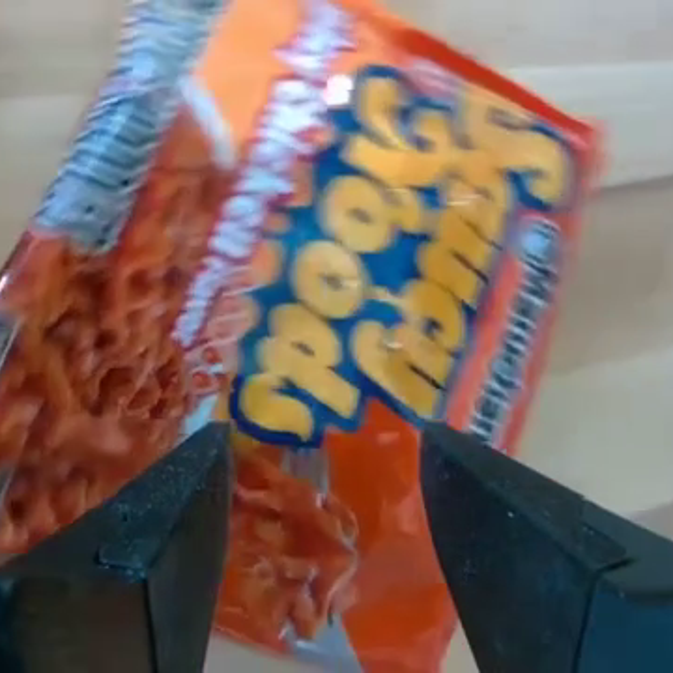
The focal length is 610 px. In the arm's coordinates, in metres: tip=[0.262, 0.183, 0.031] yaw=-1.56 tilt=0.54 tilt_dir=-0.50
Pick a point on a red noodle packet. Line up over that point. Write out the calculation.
Red noodle packet: at (286, 298)
Where the gripper would land: (328, 447)
Error right in the image ≈ -0.009 m
Error up in the image ≈ 0.027 m
Image right, in the arm's axes = (cos(yaw), sin(yaw)) = (cos(-1.56), sin(-1.56)) = (0.011, -1.000)
Image up, in the arm's axes = (-sin(yaw), cos(yaw)) = (1.000, 0.011)
Move = error right × image right + error up × image up = -0.009 × (0.011, -1.000) + 0.027 × (1.000, 0.011) = (0.027, 0.009) m
New position = tip + move = (0.262, 0.183) + (0.027, 0.009) = (0.289, 0.192) m
Distance to move = √(0.027² + 0.009²) = 0.028 m
Lined up before moving (within 0.02 m)? 0.028 ≥ 0.02, so no
